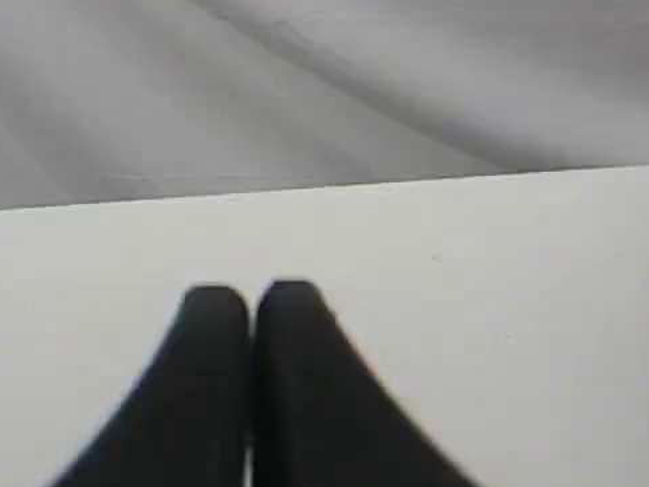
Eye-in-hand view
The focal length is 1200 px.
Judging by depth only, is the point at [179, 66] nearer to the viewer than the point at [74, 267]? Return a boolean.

false

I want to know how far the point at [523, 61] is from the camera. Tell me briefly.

The point at [523, 61] sits 121 centimeters from the camera.

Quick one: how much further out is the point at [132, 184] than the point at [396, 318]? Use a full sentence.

From the viewpoint, the point at [132, 184] is farther than the point at [396, 318] by approximately 68 centimeters.

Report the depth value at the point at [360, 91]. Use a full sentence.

Relative to the camera, the point at [360, 91] sits at a depth of 123 centimeters.

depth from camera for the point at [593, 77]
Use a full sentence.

From where the picture was taken, the point at [593, 77] is about 122 centimeters away.

